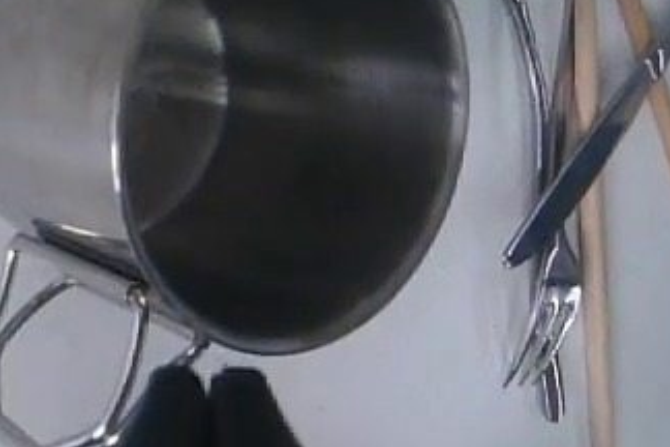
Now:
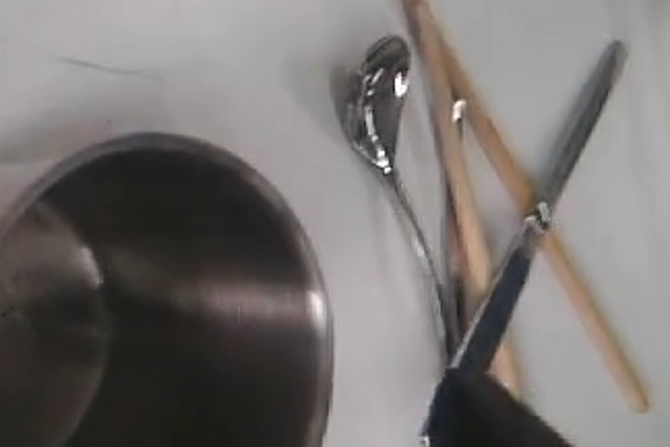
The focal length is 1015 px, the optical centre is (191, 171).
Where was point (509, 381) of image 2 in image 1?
[593, 225]
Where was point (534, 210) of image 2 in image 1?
[652, 54]
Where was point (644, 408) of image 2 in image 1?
out of view
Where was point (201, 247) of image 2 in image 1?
[344, 24]
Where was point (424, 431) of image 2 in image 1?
[508, 253]
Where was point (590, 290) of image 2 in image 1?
out of view
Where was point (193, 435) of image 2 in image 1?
[310, 205]
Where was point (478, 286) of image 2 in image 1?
[582, 123]
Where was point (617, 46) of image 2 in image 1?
out of view
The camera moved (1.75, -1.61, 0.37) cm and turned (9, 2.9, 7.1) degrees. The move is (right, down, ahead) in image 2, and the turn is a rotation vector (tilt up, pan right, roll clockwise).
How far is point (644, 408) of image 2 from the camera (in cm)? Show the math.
In image 1: out of view, so can't triangulate
Estimated depth: about 41.4 cm
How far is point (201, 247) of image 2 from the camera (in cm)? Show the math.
In image 1: (344, 24)
Lens distortion: small
With the camera's turn undone = (344, 24) rotated by (-9, -2.9, -7.1) degrees = (281, 170)
Disparity in x = 281 - 201 = 80 px
Pixels from centre = 281 - 191 = 90 px
Depth = (focal length * move right - pixels from centre * move ahead) / disparity = (1015 * 1.75 - 90 * 0.37) / 80 = (1776.25 - 33.3) / 80 = 1742.95 / 80 = 21.8 cm
